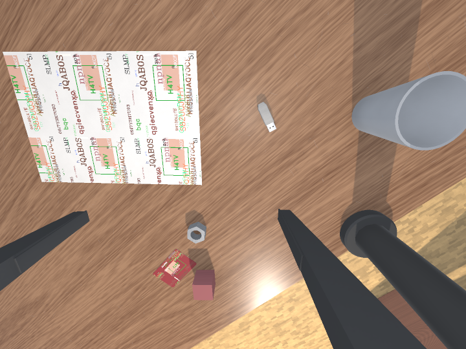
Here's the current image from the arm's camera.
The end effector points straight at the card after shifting 9.5 cm left and 25.9 cm down.
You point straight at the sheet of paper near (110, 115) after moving 17.3 cm left and 4.5 cm up.
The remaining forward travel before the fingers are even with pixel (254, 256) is 22.9 cm.
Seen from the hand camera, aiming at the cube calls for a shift down.
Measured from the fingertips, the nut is 29.1 cm away.
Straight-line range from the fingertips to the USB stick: 24.0 cm.
